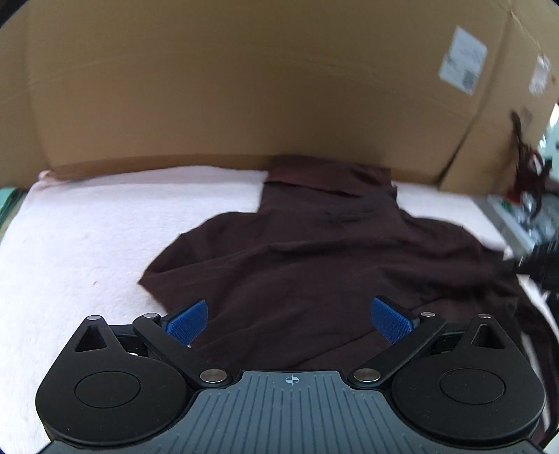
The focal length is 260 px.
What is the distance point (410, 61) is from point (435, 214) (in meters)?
0.238

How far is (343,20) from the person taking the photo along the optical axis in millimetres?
208

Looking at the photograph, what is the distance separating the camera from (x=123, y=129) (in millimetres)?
275

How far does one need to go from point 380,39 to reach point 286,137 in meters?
0.182

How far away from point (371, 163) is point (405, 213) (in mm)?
100

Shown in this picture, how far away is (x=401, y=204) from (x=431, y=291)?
0.167m

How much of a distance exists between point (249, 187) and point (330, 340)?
0.728 feet

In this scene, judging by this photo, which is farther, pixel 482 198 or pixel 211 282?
pixel 482 198

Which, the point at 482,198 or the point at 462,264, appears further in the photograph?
the point at 482,198

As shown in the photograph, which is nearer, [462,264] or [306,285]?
[306,285]

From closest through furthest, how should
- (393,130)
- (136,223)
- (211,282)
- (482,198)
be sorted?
(211,282) → (136,223) → (393,130) → (482,198)

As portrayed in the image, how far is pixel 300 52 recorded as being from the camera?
0.781 feet

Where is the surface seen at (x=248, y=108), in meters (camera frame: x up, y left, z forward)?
(0.164, 0.049, 0.291)

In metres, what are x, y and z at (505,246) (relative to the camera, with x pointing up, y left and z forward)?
(-0.009, -0.390, 0.353)

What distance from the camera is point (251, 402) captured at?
2.04 inches

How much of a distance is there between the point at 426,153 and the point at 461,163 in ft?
0.308

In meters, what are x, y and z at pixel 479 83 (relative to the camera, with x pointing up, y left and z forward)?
(0.245, -0.294, 0.268)

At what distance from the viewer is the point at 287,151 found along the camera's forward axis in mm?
351

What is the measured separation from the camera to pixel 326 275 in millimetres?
245

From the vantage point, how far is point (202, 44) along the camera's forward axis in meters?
0.214

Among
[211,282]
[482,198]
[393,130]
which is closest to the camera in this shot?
[211,282]

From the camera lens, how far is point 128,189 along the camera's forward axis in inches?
12.07

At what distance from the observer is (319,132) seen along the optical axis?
0.331 m
